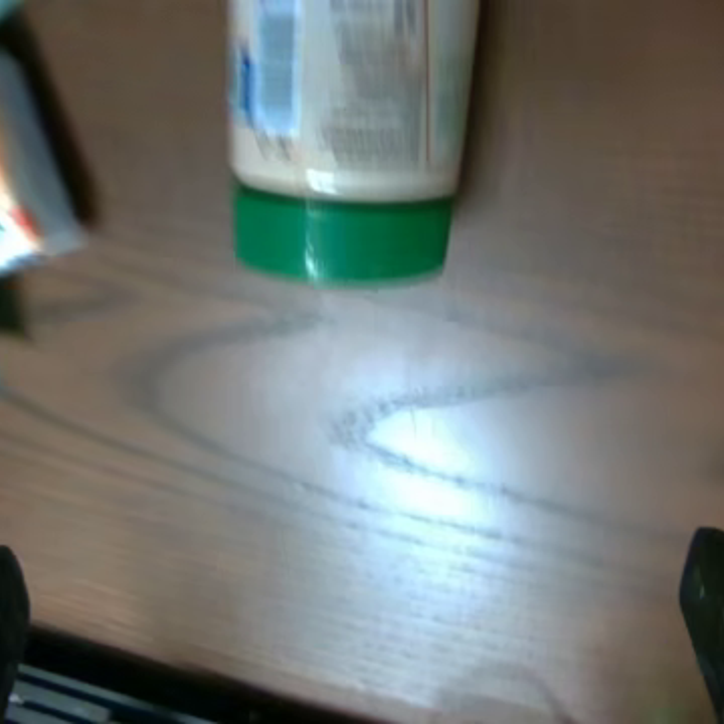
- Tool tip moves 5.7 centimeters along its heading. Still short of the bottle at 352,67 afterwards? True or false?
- true
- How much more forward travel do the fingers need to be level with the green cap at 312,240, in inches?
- Around 4.0 inches forward.
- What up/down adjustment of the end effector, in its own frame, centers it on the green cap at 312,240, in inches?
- It's 1.1 inches up.
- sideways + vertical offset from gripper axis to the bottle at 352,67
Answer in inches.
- It's 0.1 inches right and 2.8 inches up.
